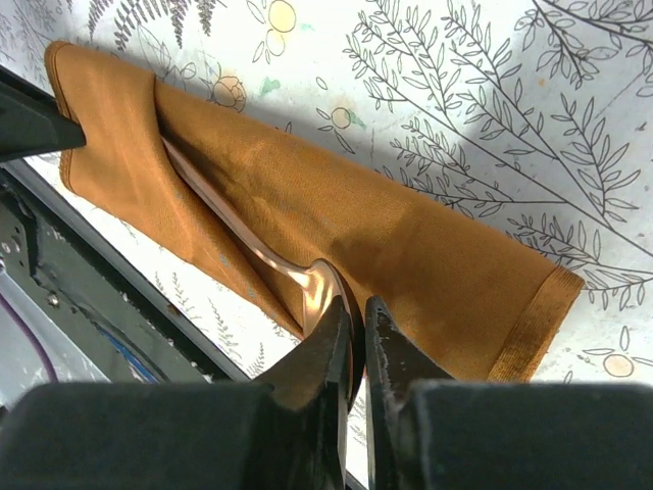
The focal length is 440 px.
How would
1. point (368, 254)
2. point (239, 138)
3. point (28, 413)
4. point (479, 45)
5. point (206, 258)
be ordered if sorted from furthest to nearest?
1. point (206, 258)
2. point (239, 138)
3. point (368, 254)
4. point (479, 45)
5. point (28, 413)

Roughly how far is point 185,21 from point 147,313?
207mm

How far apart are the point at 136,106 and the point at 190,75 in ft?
0.091

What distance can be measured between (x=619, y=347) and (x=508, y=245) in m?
0.056

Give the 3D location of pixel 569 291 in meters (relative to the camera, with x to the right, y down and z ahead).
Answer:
(0.070, 0.013, 0.121)

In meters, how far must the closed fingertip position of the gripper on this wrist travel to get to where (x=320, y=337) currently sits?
0.047

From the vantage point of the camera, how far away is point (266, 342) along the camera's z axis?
0.253 m

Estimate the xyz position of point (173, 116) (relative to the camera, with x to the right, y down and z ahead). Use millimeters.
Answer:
(-67, -56, 199)

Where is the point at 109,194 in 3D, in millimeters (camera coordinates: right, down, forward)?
(-114, -27, 241)

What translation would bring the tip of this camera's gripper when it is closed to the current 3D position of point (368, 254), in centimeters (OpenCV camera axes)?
(0.4, -1.7, 0.5)

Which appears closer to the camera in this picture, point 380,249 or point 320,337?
point 320,337

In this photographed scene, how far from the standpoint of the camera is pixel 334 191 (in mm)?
159

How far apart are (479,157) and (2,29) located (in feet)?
0.979

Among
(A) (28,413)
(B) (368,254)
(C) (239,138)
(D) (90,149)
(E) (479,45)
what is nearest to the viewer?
(A) (28,413)

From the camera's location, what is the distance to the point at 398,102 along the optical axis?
152 millimetres

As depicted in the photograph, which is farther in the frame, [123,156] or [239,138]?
[123,156]

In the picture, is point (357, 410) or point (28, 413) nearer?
point (28, 413)

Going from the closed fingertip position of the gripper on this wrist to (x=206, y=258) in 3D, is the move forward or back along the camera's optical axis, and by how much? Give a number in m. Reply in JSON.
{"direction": "forward", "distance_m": 0.061}

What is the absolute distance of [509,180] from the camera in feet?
0.460

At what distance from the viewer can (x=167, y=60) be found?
8.26 inches

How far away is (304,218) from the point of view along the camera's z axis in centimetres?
16.9

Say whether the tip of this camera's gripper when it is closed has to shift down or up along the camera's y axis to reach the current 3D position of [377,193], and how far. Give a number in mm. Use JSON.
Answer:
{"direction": "up", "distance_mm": 38}

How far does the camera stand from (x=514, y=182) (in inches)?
5.49

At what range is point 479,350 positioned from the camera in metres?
0.133

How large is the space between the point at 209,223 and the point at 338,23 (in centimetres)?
9.7

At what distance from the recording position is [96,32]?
0.760 feet

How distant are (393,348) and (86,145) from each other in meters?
0.216
